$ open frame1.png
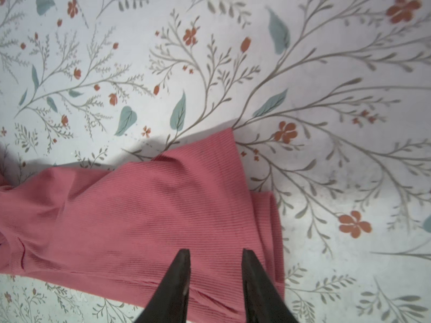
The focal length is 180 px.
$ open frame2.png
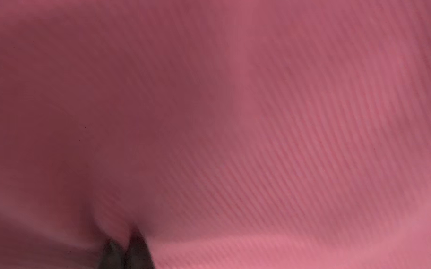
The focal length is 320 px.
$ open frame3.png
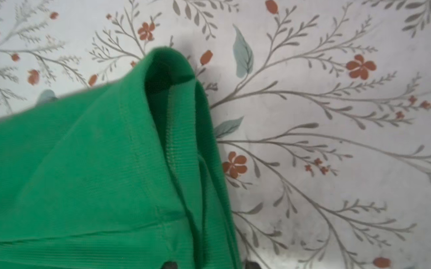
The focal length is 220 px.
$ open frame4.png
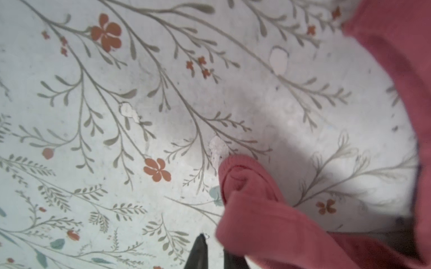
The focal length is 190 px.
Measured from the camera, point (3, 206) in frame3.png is fifteen centimetres away.
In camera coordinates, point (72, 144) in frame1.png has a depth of twenty-one centimetres.
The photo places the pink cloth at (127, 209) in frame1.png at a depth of eighteen centimetres.
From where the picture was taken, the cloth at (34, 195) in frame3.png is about fourteen centimetres away.
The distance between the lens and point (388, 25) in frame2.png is seven centimetres.
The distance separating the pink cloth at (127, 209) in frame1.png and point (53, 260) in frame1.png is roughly fourteen centimetres.
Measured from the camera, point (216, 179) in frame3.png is fourteen centimetres away.
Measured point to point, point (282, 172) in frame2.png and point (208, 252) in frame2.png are three centimetres apart.
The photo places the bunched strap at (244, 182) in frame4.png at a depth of ten centimetres.
